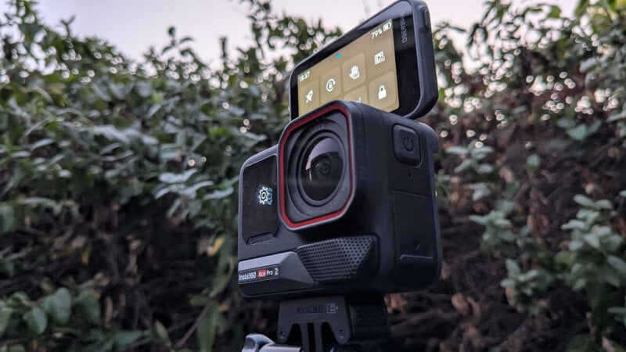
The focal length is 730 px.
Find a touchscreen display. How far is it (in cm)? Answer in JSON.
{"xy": [354, 73], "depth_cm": 25.7}
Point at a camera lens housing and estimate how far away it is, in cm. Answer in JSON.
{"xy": [316, 168], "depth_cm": 23.3}
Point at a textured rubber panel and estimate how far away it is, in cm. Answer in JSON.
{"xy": [340, 258], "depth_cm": 21.6}
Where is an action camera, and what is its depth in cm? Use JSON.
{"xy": [339, 206], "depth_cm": 21.6}
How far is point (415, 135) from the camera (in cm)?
23.4
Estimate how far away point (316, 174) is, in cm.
23.2
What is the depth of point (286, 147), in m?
0.238
